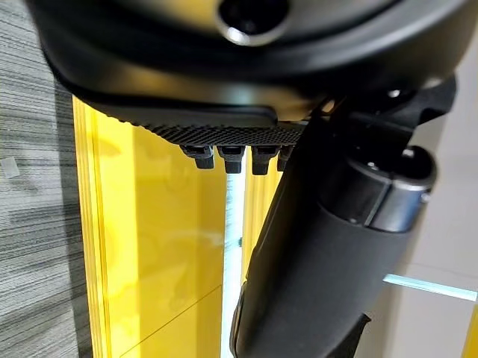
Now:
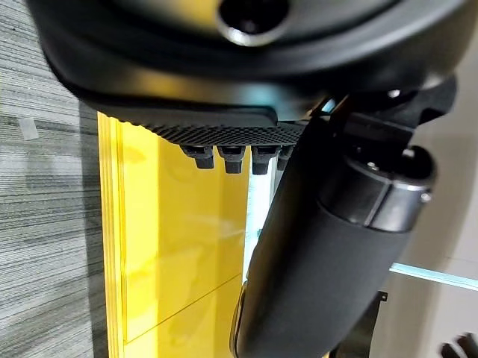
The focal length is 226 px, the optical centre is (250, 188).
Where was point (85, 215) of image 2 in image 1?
[67, 242]
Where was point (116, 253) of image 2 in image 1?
[98, 282]
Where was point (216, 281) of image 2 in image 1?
[197, 294]
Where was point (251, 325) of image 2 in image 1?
on the gripper
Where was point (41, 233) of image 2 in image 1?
[25, 263]
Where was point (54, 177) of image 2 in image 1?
[36, 209]
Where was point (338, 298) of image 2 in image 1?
on the gripper
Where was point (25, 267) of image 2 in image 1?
[11, 296]
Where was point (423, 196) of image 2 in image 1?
on the gripper
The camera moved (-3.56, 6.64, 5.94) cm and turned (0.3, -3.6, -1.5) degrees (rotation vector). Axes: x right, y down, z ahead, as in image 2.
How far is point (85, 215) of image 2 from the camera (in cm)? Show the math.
In image 1: (67, 242)
Lens distortion: small
Without the rotation = (67, 242) rotated by (-0.3, 3.6, 1.5) degrees = (88, 236)
Disparity in y = 236 - 215 = 21 px
Pixels from centre = 236 - 188 = 48 px
Depth = (focal length · move down - pixels from centre · move ahead) / disparity = (226 · 6.64 - 48 · 5.94) / 21 = (1500.64 - 285.12) / 21 = 1215.52 / 21 = 57.9 cm
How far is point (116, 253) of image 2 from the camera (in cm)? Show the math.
In image 1: (98, 282)
Lens distortion: small
Without the rotation = (98, 282) rotated by (-0.3, 3.6, 1.5) degrees = (115, 276)
Disparity in y = 276 - 253 = 23 px
Pixels from centre = 276 - 188 = 88 px
Depth = (focal length · move down - pixels from centre · move ahead) / disparity = (226 · 6.64 - 88 · 5.94) / 23 = (1500.64 - 522.72) / 23 = 977.92 / 23 = 42.5 cm
